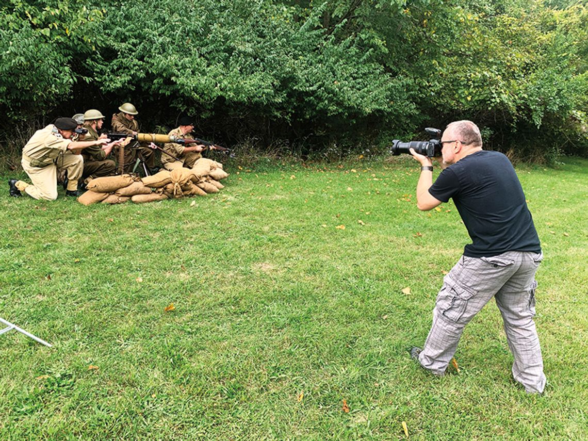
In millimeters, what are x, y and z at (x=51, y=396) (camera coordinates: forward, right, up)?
(2414, -1531, -1109)

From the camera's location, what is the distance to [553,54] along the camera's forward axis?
15.2 metres

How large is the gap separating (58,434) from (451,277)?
8.51ft

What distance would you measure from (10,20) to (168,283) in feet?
18.6

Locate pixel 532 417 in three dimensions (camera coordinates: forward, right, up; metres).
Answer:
(2.50, 1.55, -1.28)

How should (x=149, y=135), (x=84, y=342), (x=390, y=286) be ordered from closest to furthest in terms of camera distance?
(x=84, y=342) → (x=390, y=286) → (x=149, y=135)

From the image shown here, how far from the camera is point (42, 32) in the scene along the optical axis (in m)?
6.34

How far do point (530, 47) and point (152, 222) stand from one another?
17.4m

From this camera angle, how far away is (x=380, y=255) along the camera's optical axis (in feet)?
16.4

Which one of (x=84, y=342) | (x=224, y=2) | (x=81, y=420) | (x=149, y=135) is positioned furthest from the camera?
(x=224, y=2)

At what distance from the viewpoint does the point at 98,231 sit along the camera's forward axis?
16.9 ft

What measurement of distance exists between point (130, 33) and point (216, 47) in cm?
179

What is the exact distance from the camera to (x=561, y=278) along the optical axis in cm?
462

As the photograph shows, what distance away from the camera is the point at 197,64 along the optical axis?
26.6ft

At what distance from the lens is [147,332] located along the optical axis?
312 centimetres

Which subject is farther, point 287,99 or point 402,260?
point 287,99

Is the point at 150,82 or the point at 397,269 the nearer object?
the point at 397,269

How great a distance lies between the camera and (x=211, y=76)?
8.17 metres

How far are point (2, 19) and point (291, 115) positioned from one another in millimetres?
6945

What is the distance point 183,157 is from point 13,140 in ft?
12.0

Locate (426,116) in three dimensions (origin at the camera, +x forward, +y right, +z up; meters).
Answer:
(14.29, 4.94, 3.87)

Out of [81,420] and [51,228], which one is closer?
[81,420]

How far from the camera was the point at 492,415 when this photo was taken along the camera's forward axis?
98.3 inches
